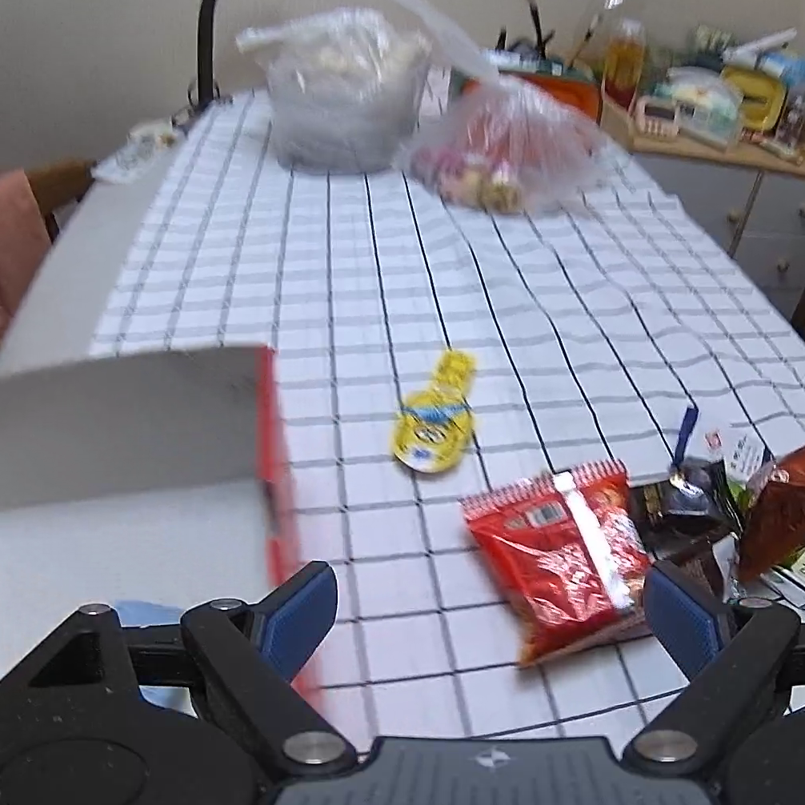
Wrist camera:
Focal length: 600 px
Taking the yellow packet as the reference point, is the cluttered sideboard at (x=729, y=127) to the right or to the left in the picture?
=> right
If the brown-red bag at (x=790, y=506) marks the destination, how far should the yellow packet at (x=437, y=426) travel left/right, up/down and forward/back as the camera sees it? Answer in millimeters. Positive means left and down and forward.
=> (-214, 48, -78)
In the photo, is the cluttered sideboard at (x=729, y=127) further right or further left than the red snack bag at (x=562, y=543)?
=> right
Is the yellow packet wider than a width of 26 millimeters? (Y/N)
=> Y
